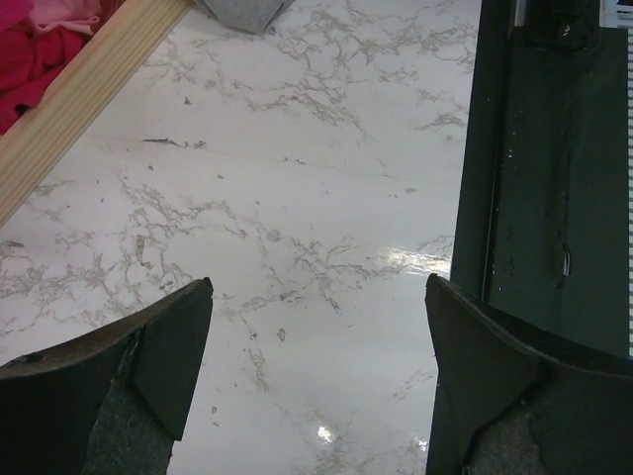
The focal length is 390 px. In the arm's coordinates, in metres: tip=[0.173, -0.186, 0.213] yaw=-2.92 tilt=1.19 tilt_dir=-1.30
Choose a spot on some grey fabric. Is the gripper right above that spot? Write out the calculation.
Grey fabric: pixel (249, 15)
Going straight down, the gripper lands at: (349, 329)
Error right in the image ≈ -0.102 m
Error up in the image ≈ 0.344 m
Image right, in the arm's axes = (cos(yaw), sin(yaw)) = (cos(-2.92), sin(-2.92)) = (-0.976, -0.220)
Image up, in the arm's axes = (-sin(yaw), cos(yaw)) = (0.220, -0.976)
Move = error right · image right + error up · image up = -0.102 · (-0.976, -0.220) + 0.344 · (0.220, -0.976) = (0.175, -0.313) m
Target = tip + move = (0.173, -0.186) + (0.175, -0.313) = (0.348, -0.499) m
Length of the move = √(0.175² + (-0.313)²) = 0.359 m
Lined up (within 0.02 m)? 0.359 ≥ 0.02, so no
